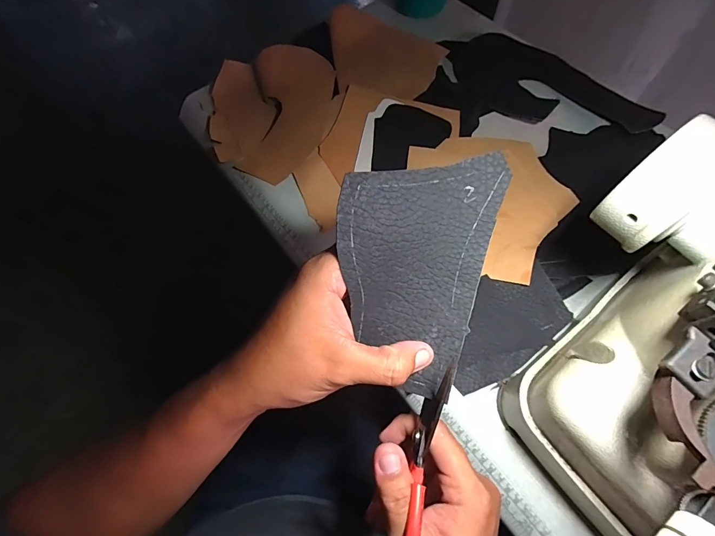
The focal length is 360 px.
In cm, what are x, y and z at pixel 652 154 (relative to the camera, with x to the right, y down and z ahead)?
(17.0, -6.5, 20.8)

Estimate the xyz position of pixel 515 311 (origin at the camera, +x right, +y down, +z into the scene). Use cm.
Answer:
(16.6, 4.6, 37.9)

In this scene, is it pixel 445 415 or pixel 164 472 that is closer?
pixel 164 472

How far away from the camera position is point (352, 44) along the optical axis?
1.681 feet

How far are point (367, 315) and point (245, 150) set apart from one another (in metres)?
0.353

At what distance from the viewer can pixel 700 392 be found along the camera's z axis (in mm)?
169

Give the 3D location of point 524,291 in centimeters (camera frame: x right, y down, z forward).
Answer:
(17.7, 2.5, 38.3)

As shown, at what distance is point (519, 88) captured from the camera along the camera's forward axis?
52.1 cm

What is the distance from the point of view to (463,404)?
0.349 m

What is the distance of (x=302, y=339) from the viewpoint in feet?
0.717

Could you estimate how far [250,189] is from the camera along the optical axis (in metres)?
0.479

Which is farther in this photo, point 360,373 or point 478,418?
point 478,418

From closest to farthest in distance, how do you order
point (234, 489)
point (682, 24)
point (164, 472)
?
point (164, 472), point (234, 489), point (682, 24)

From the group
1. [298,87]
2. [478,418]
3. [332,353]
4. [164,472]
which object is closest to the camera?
[332,353]

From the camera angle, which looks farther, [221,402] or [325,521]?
[325,521]

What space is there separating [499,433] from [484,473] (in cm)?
3.8

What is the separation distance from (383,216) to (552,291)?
25.0 centimetres

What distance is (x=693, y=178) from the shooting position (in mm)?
201

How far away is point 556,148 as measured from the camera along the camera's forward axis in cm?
47.3

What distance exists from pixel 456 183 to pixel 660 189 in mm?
114

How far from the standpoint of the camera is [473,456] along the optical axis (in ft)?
1.098

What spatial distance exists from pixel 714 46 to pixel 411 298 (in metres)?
1.068

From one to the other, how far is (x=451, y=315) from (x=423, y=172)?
0.317 ft
